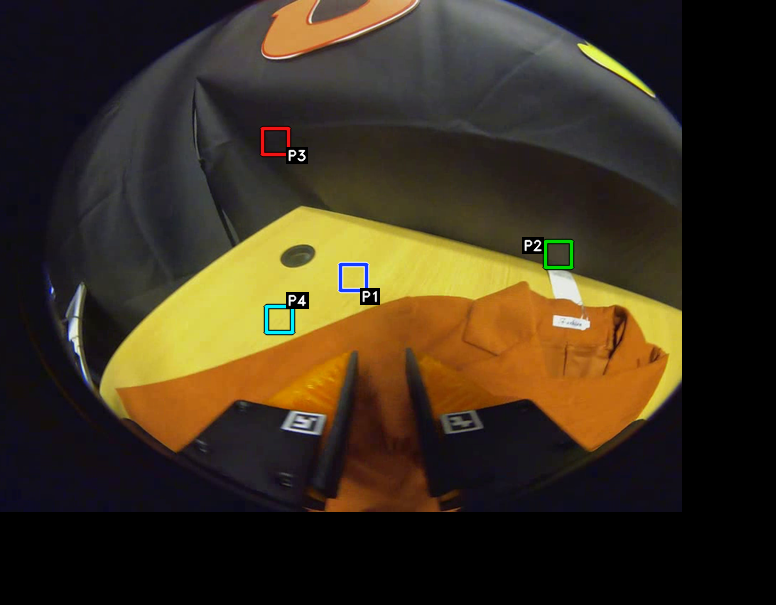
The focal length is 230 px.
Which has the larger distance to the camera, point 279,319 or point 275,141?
point 275,141
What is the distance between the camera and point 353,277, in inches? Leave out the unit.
11.3
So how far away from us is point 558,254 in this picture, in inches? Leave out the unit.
8.1
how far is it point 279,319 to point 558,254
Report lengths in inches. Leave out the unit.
14.9
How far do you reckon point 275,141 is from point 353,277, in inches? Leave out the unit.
11.5
